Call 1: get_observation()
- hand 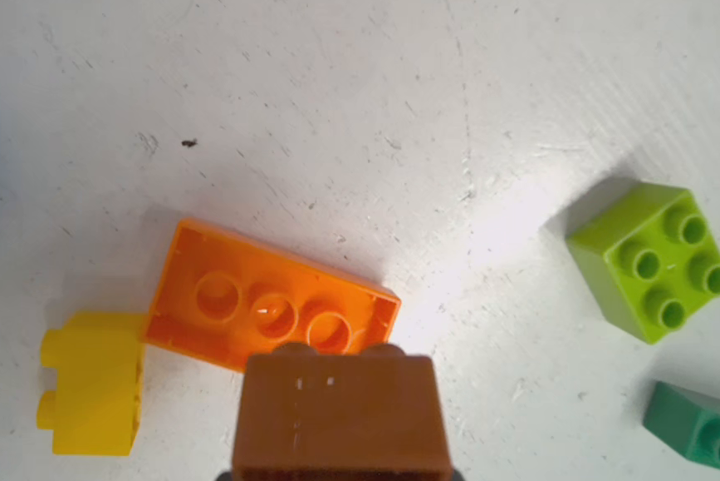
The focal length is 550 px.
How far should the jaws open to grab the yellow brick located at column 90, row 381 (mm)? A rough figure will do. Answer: 22 millimetres.
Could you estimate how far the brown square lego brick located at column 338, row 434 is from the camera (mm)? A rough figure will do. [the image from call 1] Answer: 84 millimetres.
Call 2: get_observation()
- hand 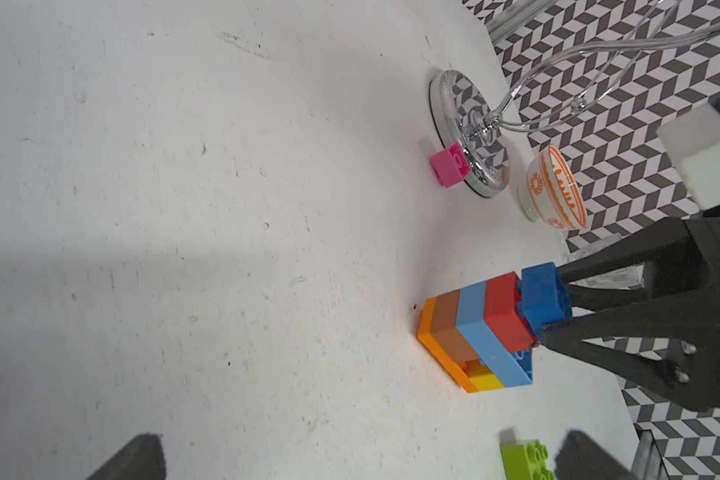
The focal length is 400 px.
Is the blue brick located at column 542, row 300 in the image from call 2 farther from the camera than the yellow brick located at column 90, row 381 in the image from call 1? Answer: Yes.
